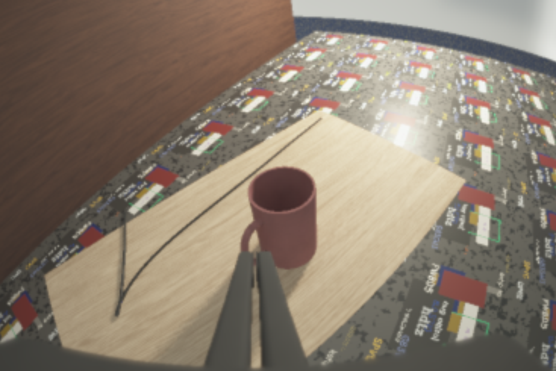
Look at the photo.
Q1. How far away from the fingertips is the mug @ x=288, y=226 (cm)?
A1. around 19.0 centimetres

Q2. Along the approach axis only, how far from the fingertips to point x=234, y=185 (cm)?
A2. around 38.8 centimetres

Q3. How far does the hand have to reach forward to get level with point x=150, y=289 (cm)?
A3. around 23.2 centimetres

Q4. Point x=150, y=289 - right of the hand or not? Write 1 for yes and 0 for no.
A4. 0

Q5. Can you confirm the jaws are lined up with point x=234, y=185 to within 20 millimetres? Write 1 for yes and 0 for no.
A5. 0

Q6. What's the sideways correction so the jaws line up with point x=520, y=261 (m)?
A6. 0.380 metres right

